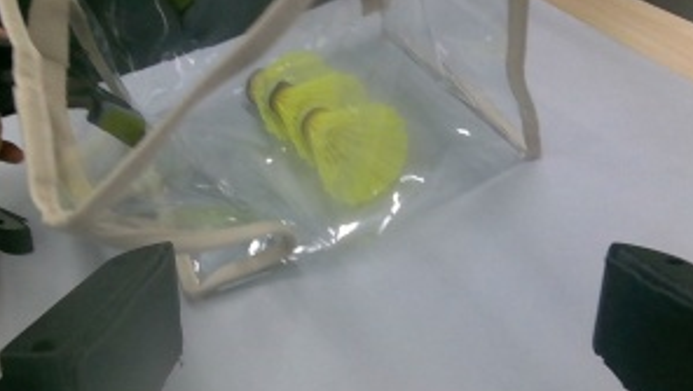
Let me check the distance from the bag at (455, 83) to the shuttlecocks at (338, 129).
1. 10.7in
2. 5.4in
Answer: 2
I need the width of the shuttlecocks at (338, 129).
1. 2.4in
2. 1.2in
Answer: 1
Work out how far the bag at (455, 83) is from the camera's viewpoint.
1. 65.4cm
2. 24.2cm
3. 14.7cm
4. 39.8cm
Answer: 4
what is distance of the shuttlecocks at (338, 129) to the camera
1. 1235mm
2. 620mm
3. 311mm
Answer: 3
